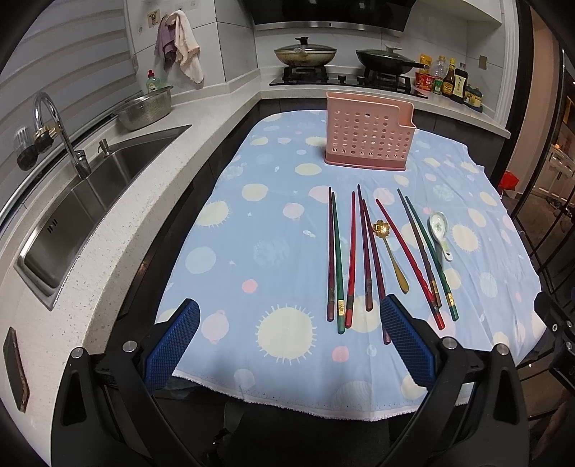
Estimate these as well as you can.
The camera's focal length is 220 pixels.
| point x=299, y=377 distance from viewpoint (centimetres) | 19.3 |
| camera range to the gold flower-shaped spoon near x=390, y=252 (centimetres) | 29.2 |
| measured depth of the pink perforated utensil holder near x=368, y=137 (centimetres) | 38.5 |
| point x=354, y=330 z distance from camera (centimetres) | 22.3 |
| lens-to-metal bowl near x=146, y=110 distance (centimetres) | 60.4 |
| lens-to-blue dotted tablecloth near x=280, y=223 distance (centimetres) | 34.0 |
